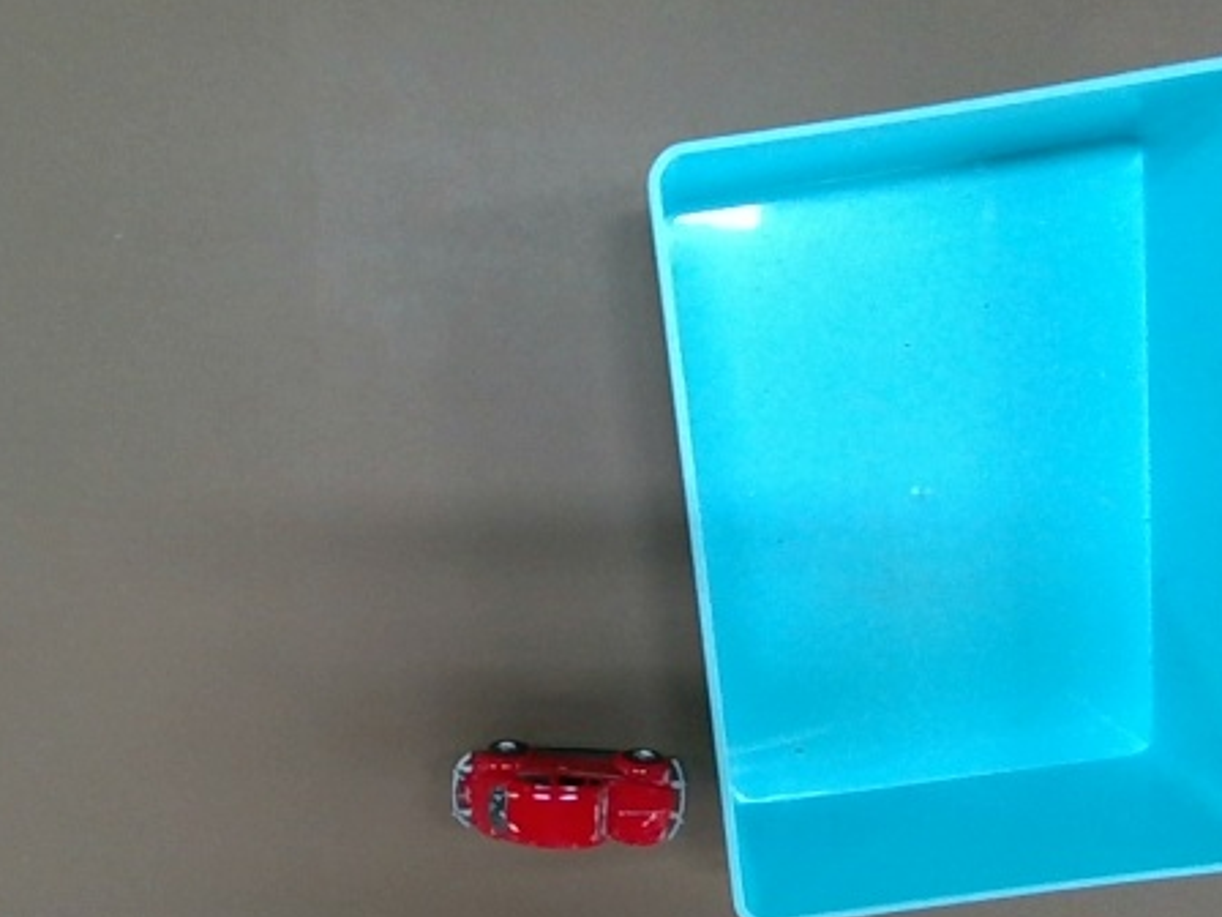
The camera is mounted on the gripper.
> Fingers open to 2.2 cm. Is the car narrow enough for them? Answer yes or no.
No.
> Which horizontal direction in the frame leads the car to the blue box @ (994, 339)?
right
> Picture-wise, is the car up or down from the blue box @ (994, 339)?
down
